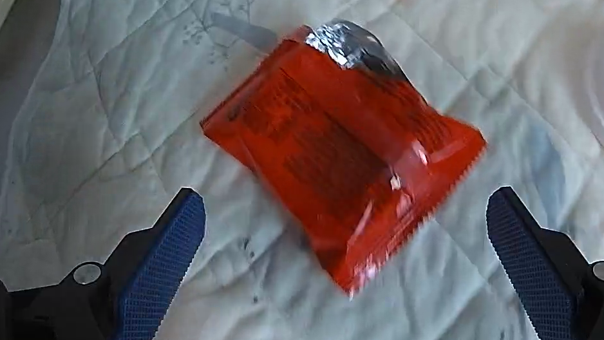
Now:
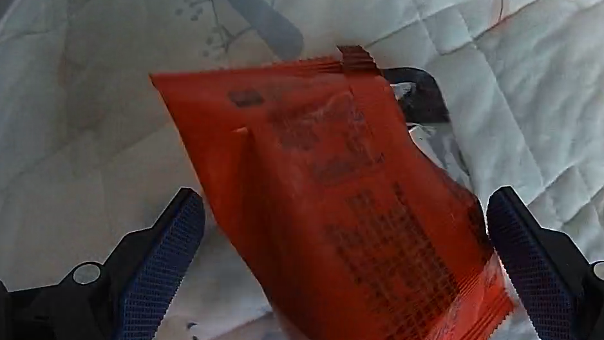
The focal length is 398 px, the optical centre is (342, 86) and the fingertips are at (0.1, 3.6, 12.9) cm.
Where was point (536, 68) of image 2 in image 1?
[437, 12]
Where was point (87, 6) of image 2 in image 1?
[109, 56]
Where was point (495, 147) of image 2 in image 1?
[421, 65]
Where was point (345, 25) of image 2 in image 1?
[301, 20]
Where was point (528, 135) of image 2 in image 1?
[443, 54]
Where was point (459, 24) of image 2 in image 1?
[376, 2]
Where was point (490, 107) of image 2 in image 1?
[410, 43]
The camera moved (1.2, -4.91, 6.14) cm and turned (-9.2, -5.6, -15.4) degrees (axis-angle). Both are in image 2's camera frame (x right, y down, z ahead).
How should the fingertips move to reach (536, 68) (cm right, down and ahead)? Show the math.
Match in image 1: (437, 12)
Lens distortion: significant, but it mostly cancels in the depth
Corrected for the turn = (437, 12) rotated by (9.2, 5.6, 15.4) degrees = (510, -24)
Disparity in y = -24 - 68 = -92 px
Pixels from centre = -24 - 86 = -110 px
Depth = (focal length * move down - pixels from centre * move ahead) / disparity = (398 * (-4.91) - (-110) * 6.14) / (-92) = (-1954.18 - (-675.4)) / (-92) = -1278.78 / (-92) = 13.9 cm
Right of the camera ~ 7.4 cm
Down from the camera ~ -0.7 cm
Offset = (right, down, depth) - fingertips = (7.4, -0.7, 13.9) - (0.1, 3.6, 12.9) = (7.3, -4.3, 1.0) cm
Would the fingertips close on that exact spot? no
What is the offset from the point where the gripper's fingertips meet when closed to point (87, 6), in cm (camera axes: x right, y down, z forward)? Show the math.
Match in image 1: (109, 56)
Lens distortion: too large to triangulate
Estimated depth ~ 15.5 cm
Right of the camera ~ -11.9 cm
Down from the camera ~ -3.7 cm
Offset = (right, down, depth) - fingertips = (-11.9, -3.7, 15.5) - (0.1, 3.6, 12.9) = (-12.0, -7.3, 2.6) cm
Would the fingertips close on that exact spot? no
